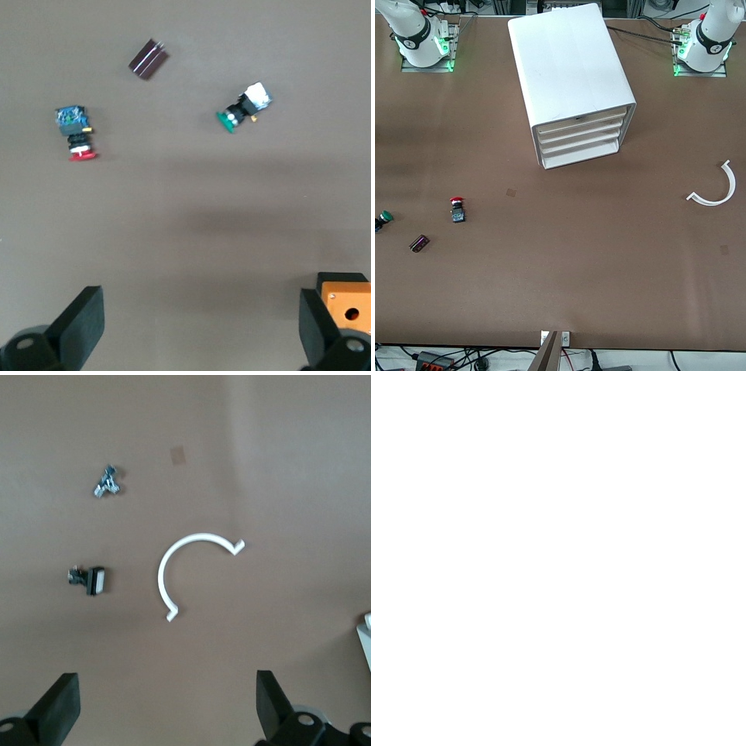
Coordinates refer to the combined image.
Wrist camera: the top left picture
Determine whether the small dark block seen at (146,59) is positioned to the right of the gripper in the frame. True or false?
false
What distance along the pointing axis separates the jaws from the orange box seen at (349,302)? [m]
0.31m
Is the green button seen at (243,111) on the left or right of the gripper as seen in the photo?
right
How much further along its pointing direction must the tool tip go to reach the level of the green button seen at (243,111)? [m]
0.33m
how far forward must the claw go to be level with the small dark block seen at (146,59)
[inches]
13in
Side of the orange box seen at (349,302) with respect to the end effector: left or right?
right
